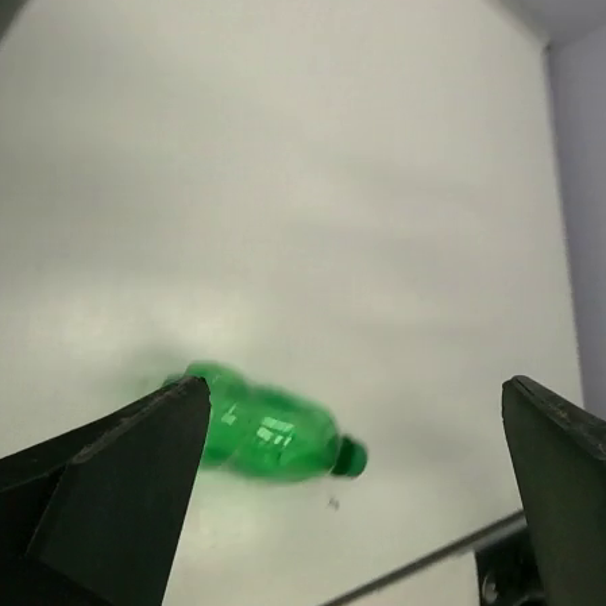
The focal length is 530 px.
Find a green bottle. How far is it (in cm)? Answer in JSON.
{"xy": [265, 429], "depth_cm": 33.8}
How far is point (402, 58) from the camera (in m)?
0.59
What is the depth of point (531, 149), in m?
0.81
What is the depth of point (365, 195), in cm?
50.8
